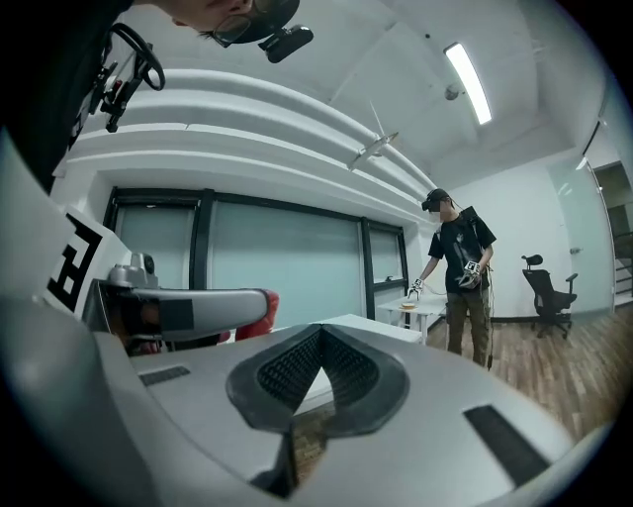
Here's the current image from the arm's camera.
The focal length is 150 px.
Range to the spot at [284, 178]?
104.3 centimetres
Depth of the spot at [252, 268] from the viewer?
117.0 centimetres
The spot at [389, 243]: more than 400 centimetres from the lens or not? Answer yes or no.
no
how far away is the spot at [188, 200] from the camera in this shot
90.1 centimetres
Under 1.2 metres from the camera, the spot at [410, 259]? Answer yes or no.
no
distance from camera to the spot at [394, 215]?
173.0 centimetres
